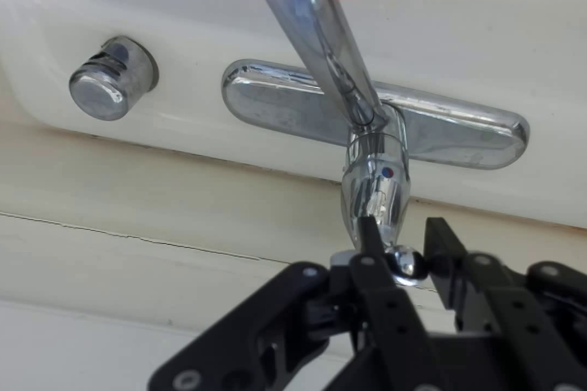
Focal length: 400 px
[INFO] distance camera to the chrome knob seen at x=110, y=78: 11.2 in
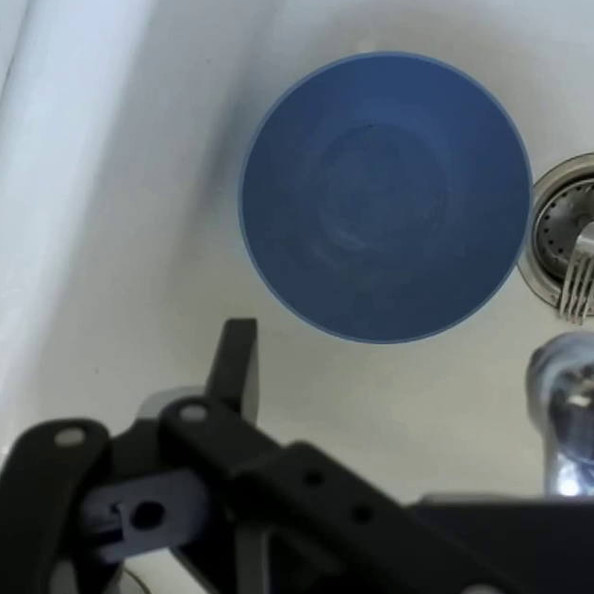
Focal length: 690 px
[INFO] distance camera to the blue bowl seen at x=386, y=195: 18.3 in
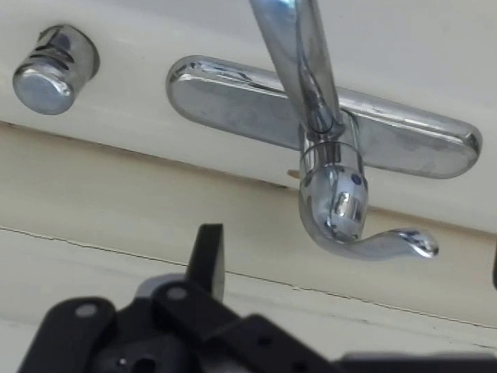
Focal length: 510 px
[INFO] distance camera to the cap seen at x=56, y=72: 13.4 in
